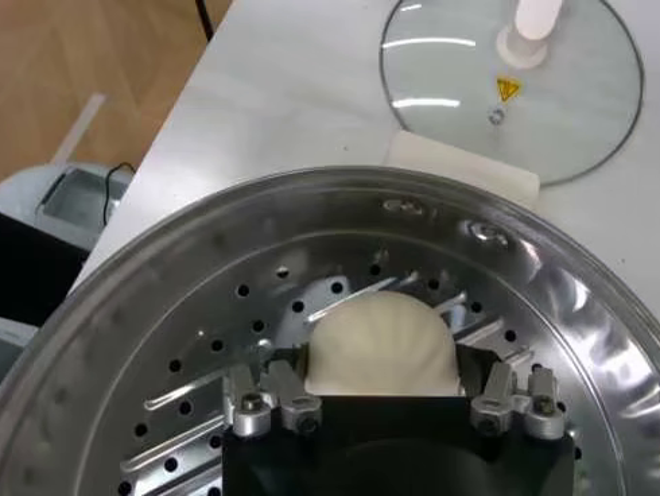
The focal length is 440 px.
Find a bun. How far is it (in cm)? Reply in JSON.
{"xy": [381, 348], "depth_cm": 23.3}
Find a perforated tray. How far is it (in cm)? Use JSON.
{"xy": [195, 391], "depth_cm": 23.9}
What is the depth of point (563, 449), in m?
0.14
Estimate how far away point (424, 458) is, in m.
0.13
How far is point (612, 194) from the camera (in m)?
0.44
